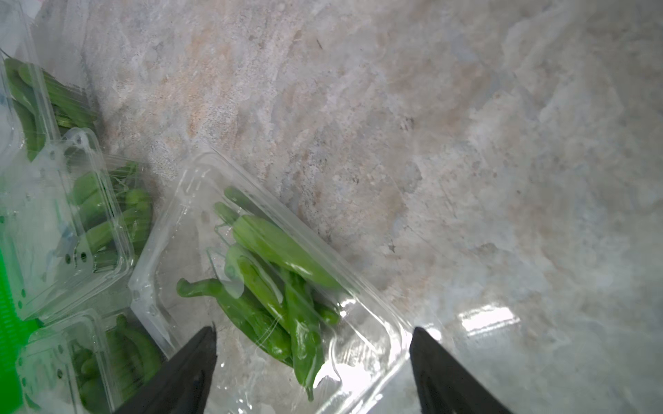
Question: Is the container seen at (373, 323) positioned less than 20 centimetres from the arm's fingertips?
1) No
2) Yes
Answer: 2) Yes

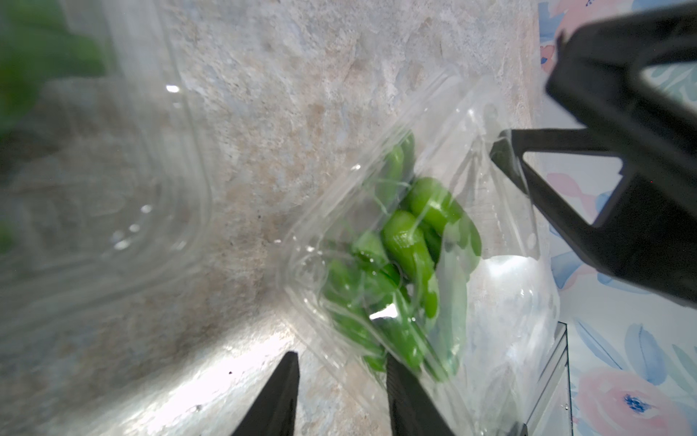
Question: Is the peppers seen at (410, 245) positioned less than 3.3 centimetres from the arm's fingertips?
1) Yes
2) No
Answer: 2) No

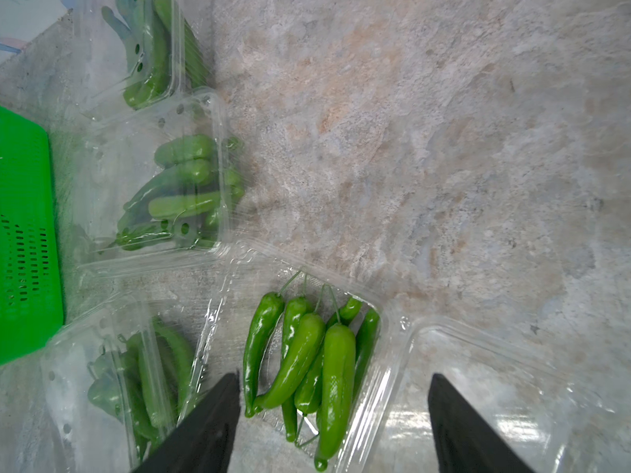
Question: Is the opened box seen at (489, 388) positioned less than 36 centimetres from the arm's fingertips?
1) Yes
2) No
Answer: 1) Yes

